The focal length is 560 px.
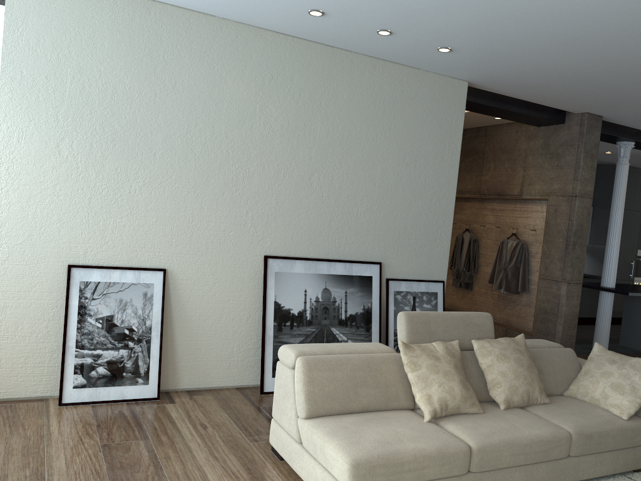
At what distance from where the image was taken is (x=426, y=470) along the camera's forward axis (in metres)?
2.84

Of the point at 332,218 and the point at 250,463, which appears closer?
the point at 250,463

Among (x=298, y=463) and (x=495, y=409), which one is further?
(x=495, y=409)

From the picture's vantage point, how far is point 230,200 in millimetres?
4542

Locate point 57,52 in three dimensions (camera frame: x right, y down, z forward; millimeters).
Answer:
(-1844, -1317, 3888)

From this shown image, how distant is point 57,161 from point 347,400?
2.62 m

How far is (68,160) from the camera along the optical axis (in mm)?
3978

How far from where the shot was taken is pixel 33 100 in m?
3.85

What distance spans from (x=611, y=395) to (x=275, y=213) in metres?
2.86

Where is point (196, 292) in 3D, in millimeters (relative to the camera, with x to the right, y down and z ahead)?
(-999, 417, 4484)

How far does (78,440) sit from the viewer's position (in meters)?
3.41

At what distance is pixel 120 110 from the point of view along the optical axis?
162 inches

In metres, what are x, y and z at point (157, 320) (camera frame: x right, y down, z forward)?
(-1.26, 0.61, 4.28)

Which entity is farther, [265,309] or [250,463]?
[265,309]

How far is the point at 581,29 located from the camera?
12.7 feet

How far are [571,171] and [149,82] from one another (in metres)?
4.84

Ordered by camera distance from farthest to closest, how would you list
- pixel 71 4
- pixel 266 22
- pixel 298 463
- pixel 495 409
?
pixel 266 22
pixel 71 4
pixel 495 409
pixel 298 463

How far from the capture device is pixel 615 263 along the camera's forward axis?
7455 mm

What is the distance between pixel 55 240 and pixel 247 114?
1.76 meters

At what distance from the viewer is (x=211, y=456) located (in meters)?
3.37

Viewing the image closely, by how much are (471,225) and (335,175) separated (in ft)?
12.3

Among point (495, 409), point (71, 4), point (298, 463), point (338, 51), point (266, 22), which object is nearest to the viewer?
point (298, 463)

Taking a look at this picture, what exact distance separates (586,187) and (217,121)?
443 cm
